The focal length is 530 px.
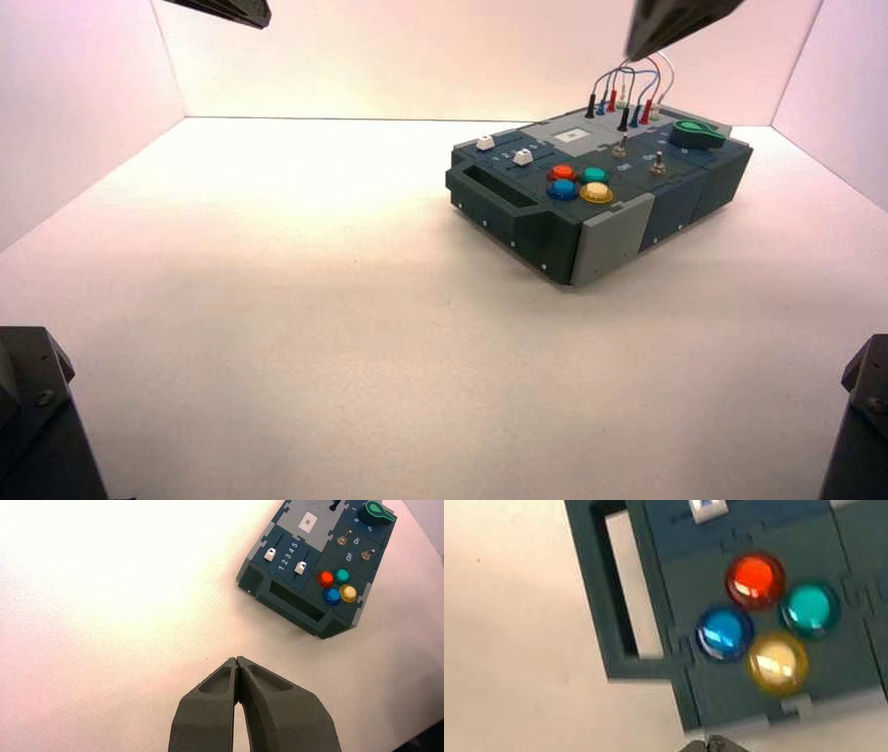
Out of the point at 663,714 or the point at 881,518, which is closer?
the point at 881,518

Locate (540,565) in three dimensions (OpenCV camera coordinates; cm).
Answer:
(-9.8, -4.7, 42.0)

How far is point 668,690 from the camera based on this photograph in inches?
15.15

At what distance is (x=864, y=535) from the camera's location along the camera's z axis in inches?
10.95

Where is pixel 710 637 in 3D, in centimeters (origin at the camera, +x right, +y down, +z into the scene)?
(2.4, 0.7, 28.5)

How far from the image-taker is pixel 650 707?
38.7 cm

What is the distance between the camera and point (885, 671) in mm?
269

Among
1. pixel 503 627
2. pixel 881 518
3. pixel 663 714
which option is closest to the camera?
pixel 881 518

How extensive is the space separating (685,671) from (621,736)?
120 millimetres

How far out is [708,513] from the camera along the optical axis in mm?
292

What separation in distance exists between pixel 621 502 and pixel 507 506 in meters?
0.140

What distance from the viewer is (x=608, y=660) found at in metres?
0.307

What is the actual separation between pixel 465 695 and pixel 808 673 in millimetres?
283

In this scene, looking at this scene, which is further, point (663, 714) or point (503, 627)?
point (503, 627)

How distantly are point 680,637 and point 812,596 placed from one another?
0.076m

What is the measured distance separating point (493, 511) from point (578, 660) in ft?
0.465

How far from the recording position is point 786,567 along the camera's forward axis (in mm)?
287

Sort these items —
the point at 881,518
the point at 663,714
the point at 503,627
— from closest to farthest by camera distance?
the point at 881,518
the point at 663,714
the point at 503,627

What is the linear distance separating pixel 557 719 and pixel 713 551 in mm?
191

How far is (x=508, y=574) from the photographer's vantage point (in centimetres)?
42.6

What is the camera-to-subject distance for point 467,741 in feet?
1.385

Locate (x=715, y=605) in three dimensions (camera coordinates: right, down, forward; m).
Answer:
(0.027, -0.011, 0.294)
